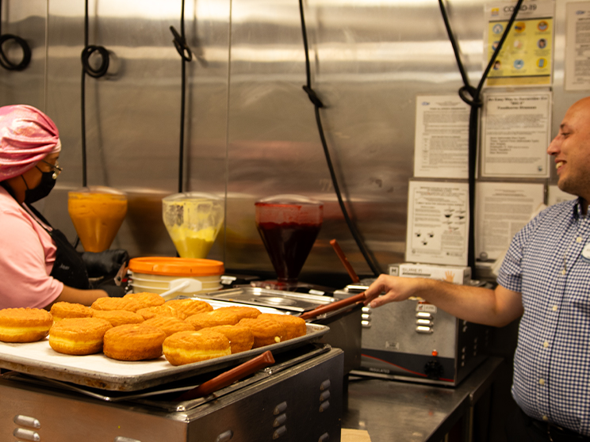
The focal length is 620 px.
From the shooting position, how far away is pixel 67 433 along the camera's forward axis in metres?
0.95

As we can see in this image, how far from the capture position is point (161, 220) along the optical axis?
3.17 m

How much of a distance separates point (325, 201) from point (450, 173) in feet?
1.84

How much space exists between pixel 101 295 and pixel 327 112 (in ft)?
4.22

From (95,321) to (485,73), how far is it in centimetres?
198

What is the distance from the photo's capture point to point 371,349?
89.5 inches

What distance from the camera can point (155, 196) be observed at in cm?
318

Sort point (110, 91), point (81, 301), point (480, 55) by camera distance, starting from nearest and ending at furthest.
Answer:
point (81, 301), point (480, 55), point (110, 91)

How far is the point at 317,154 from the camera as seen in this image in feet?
9.33

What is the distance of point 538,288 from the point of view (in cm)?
191

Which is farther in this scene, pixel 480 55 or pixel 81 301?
pixel 480 55

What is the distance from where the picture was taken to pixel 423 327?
7.17 ft

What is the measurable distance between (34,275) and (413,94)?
1.69m

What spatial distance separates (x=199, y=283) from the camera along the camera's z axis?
232cm

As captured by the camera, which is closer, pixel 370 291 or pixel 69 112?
pixel 370 291

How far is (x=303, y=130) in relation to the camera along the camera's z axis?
9.40 ft

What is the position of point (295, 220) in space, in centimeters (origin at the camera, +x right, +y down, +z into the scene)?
(0, 0, 246)

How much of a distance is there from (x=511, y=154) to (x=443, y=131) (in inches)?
11.4

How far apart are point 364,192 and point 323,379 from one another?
64.1 inches

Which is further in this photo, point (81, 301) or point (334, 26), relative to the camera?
point (334, 26)

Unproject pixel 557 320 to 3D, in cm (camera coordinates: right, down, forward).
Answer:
(75, 28, 181)

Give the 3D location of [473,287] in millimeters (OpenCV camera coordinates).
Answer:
(612, 230, 2167)

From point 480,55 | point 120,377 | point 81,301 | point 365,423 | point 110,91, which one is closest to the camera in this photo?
point 120,377
